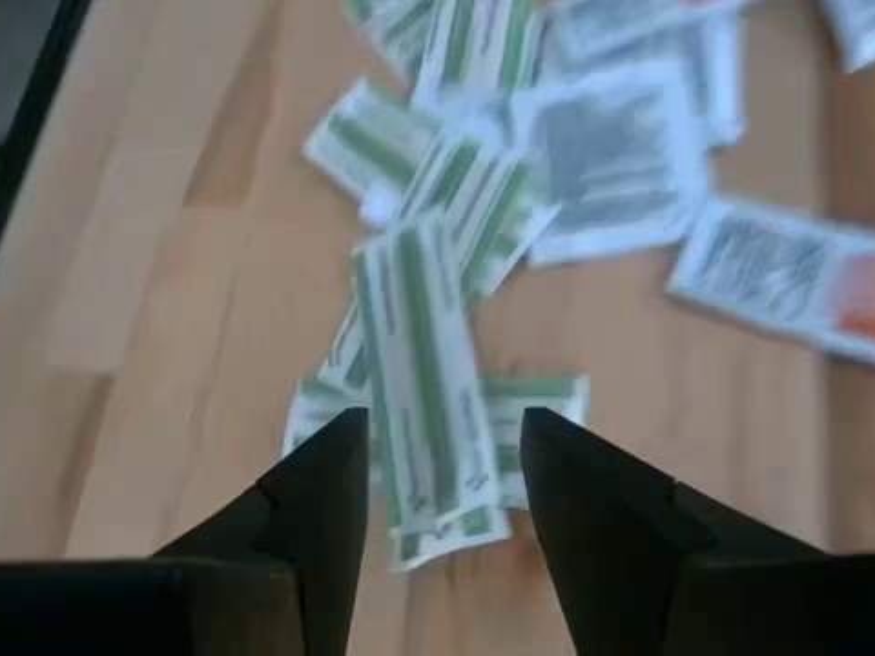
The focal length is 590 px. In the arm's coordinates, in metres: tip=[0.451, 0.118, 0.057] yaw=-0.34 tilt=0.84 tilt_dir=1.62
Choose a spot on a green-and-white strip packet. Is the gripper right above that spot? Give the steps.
Green-and-white strip packet: at (436, 452)
Where the gripper would land: (517, 475)
Gap right in the picture ≈ -0.022 m
Gap up in the picture ≈ 0.007 m
Picture right, in the arm's axes = (cos(yaw), sin(yaw)) = (cos(-0.34), sin(-0.34)) = (0.943, -0.333)
Picture up, in the arm's axes = (-sin(yaw), cos(yaw)) = (0.333, 0.943)
Move = gap right × picture right + gap up × picture up = -0.022 × (0.943, -0.333) + 0.007 × (0.333, 0.943) = (-0.018, 0.014) m
Target = tip + move = (0.451, 0.118) + (-0.018, 0.014) = (0.433, 0.132) m
Distance to move = √((-0.018)² + 0.014²) = 0.023 m
Lined up (within 0.02 m)? 0.023 ≥ 0.02, so no
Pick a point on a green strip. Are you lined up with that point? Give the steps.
Green strip: at (425, 356)
Where the gripper would land: (517, 475)
Gap right in the picture ≈ -0.024 m
Gap up in the picture ≈ 0.035 m
Picture right, in the arm's axes = (cos(yaw), sin(yaw)) = (cos(-0.34), sin(-0.34)) = (0.943, -0.333)
Picture up, in the arm's axes = (-sin(yaw), cos(yaw)) = (0.333, 0.943)
Move = gap right × picture right + gap up × picture up = -0.024 × (0.943, -0.333) + 0.035 × (0.333, 0.943) = (-0.011, 0.041) m
Target = tip + move = (0.451, 0.118) + (-0.011, 0.041) = (0.440, 0.159) m
Distance to move = √((-0.011)² + 0.041²) = 0.042 m
Lined up (within 0.02 m)? 0.042 ≥ 0.02, so no
